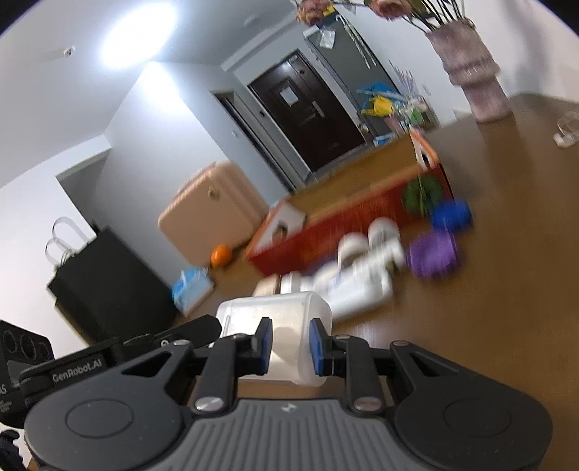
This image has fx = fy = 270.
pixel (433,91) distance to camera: 137.7 cm.
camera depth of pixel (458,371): 6.0 cm.
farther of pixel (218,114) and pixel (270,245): Pixel (218,114).
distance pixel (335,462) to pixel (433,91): 190.2 cm.
